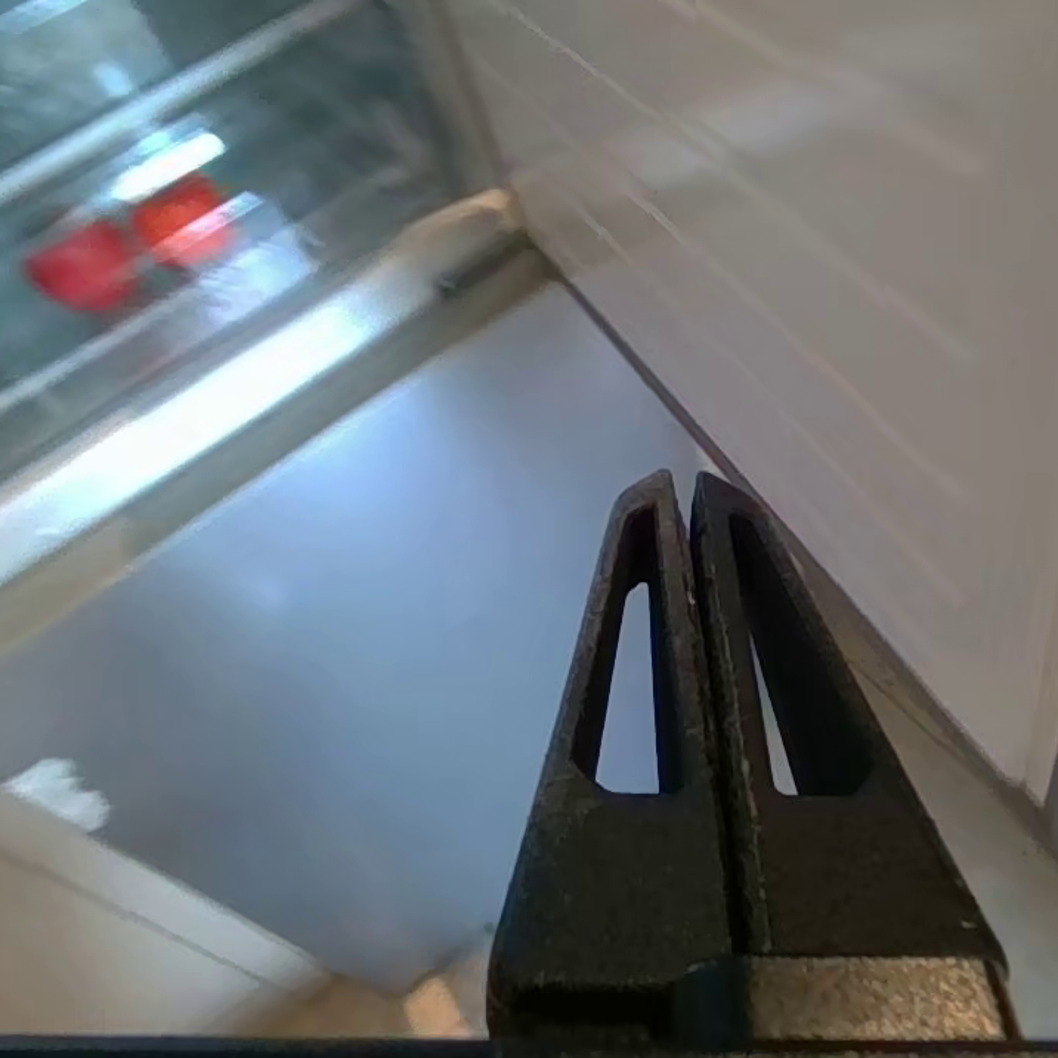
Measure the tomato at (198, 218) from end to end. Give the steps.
True size: about 6.2 cm
Edges: (148, 248), (226, 202)
Size in the image = sqrt((226 - 148)^2 + (248 - 202)^2) = 91 px
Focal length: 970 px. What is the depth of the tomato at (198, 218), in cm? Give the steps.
Depth = focal length * true size / size in the image = 970 * 6.2 / 91 = 66.1 cm
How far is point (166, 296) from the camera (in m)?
0.694
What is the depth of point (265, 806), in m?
0.864
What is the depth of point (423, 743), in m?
0.938
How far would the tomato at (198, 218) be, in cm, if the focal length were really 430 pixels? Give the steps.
Depth = focal length * true size / size in the image = 430 * 6.2 / 91 = 29.3 cm
